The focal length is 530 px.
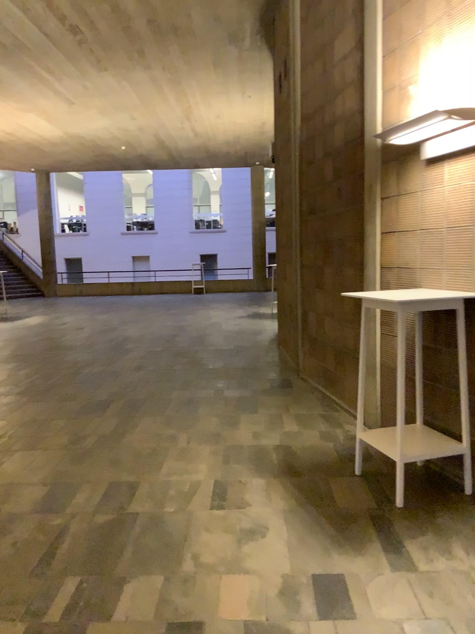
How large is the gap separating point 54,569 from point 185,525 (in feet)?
2.24

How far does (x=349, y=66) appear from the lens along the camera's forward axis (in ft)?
14.4

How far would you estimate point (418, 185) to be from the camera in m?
3.47

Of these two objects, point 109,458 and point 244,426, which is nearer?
point 109,458

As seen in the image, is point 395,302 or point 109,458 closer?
point 395,302

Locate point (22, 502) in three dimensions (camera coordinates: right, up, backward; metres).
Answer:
(-1.26, -1.13, -3.10)

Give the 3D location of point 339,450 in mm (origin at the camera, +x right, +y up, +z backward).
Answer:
(740, -1015, -3799)

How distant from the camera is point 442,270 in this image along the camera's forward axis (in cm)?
330

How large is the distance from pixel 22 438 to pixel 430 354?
3.14 meters

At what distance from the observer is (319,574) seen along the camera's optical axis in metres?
2.36

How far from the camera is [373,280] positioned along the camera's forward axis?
405cm

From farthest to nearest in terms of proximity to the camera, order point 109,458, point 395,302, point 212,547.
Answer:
point 109,458 → point 395,302 → point 212,547

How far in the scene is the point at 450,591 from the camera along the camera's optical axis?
222cm

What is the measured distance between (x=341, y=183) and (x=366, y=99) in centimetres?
81

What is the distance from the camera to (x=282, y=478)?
3359mm

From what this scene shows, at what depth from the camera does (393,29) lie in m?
3.68

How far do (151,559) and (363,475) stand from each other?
1485 millimetres

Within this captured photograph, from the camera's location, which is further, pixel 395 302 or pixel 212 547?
pixel 395 302

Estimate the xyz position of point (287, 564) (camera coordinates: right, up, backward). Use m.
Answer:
(0.23, -1.18, -2.44)

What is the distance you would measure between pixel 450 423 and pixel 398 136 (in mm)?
1799

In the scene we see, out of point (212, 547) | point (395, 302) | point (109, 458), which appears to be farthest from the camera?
point (109, 458)

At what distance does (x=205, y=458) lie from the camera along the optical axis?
12.2ft

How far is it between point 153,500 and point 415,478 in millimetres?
1634
